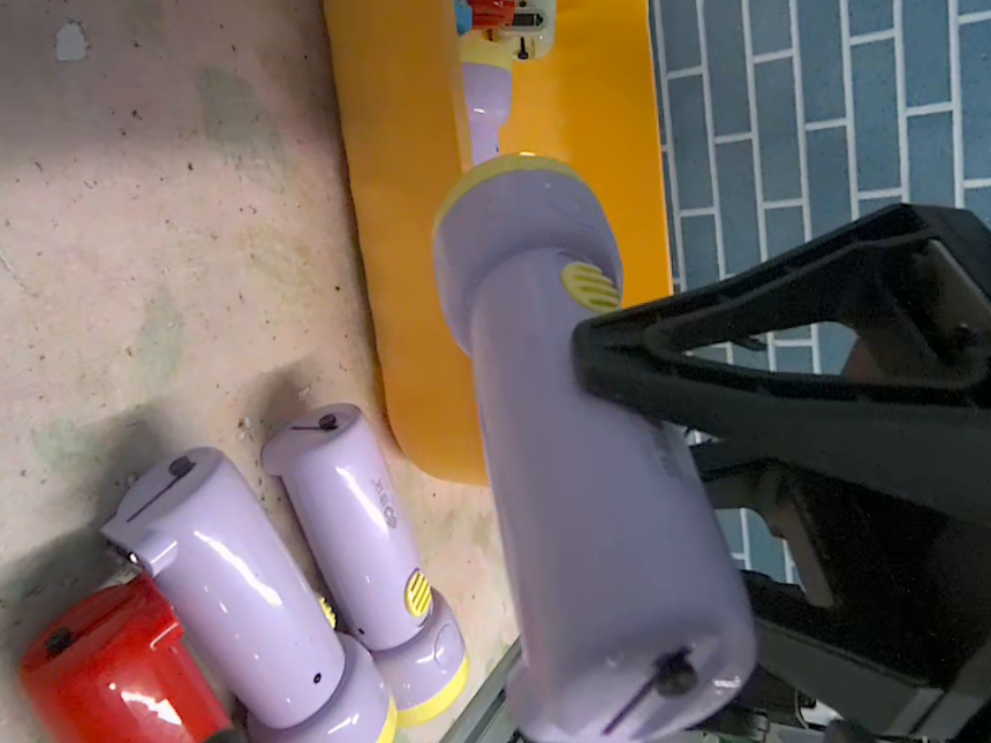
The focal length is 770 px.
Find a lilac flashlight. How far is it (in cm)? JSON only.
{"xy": [588, 490], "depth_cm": 12.1}
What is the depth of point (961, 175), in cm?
64.1
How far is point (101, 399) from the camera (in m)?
0.23
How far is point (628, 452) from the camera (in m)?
0.13
